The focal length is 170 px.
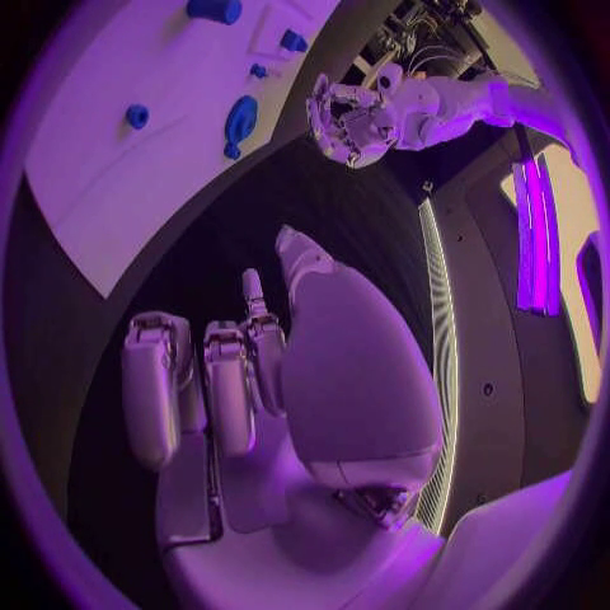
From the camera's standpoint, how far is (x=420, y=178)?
6.712 ft

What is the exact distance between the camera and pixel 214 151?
0.189 metres

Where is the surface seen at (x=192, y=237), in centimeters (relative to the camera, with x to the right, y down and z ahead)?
(-19.7, -9.7, 26.7)

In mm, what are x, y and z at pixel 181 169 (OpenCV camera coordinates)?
(-144, -129, 152)

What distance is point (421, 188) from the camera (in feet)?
7.022

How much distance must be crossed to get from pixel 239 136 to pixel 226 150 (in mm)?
27

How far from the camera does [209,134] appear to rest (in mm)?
156

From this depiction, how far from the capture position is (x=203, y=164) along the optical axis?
187 millimetres

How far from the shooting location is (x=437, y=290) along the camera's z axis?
5.441 ft

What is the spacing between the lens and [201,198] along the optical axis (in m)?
0.263

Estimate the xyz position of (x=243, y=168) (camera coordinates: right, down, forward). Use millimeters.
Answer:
(-136, -258, 346)

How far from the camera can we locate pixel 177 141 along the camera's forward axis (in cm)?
11.9

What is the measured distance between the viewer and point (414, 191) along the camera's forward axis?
220.9cm

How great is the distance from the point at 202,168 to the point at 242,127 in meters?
0.072
